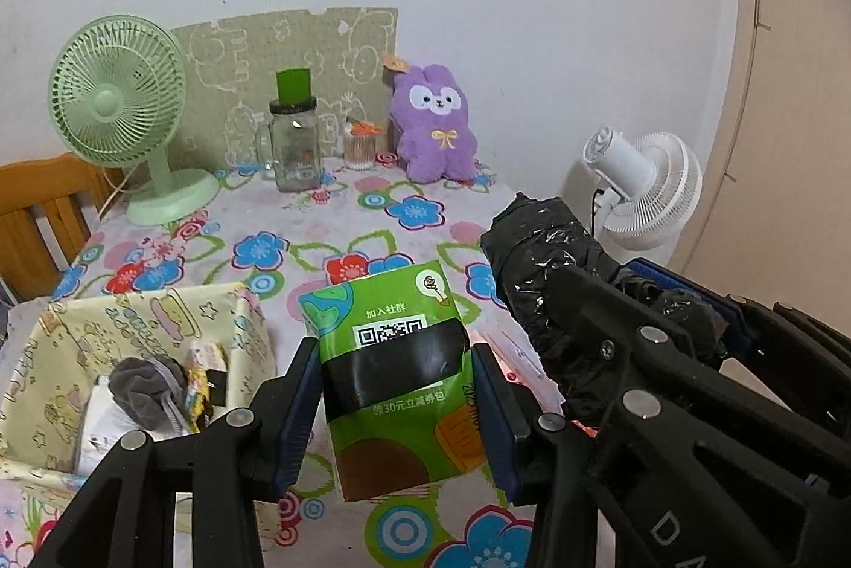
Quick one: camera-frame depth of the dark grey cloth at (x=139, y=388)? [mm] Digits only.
196
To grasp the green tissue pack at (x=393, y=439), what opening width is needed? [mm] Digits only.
46
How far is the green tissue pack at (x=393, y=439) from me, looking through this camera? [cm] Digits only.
9.9
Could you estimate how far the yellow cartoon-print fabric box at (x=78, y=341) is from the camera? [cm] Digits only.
23.2
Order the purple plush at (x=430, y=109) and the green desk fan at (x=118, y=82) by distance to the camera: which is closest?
green desk fan
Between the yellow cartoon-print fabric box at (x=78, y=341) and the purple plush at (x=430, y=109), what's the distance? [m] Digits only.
0.573
